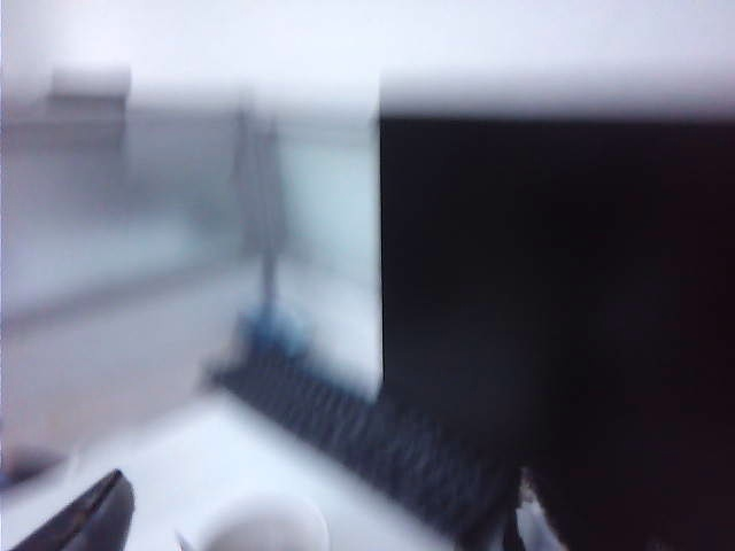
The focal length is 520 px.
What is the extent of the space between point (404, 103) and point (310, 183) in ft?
1.56

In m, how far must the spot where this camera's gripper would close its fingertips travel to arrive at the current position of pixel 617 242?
0.28

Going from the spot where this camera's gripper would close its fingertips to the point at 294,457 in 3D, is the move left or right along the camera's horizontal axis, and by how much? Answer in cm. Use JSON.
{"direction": "left", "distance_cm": 8.0}

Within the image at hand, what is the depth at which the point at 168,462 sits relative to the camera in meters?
0.58

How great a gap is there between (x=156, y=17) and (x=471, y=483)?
41.04 inches

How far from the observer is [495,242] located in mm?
390

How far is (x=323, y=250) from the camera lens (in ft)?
2.96

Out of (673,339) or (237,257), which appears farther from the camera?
(237,257)

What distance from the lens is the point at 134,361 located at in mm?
843

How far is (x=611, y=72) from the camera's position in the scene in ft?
1.75

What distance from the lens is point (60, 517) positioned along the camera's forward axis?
8.0 centimetres

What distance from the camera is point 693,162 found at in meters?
0.28

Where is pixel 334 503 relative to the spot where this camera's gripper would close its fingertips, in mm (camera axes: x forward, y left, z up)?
(423, 30, -190)

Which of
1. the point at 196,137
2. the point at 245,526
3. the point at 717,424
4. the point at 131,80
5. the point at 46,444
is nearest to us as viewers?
the point at 717,424

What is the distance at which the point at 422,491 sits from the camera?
19.58 inches

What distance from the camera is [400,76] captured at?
705mm

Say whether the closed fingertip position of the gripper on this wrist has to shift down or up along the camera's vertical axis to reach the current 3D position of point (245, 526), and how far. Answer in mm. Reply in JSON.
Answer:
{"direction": "down", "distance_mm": 134}

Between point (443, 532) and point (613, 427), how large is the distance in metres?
0.19

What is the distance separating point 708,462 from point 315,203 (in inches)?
26.98

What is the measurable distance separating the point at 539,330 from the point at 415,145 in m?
0.17

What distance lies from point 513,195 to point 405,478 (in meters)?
0.30

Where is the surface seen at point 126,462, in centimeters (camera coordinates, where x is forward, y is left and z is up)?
(58.1, 27.3, -20.8)

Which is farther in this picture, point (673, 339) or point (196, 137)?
point (196, 137)

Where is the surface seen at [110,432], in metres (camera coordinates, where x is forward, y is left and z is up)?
(0.680, 0.341, -0.205)

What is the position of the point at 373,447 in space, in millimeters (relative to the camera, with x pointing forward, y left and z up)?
(561, 0, -186)

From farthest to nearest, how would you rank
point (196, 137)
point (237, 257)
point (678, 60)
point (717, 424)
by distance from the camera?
1. point (237, 257)
2. point (196, 137)
3. point (678, 60)
4. point (717, 424)

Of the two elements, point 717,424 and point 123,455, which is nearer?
point 717,424
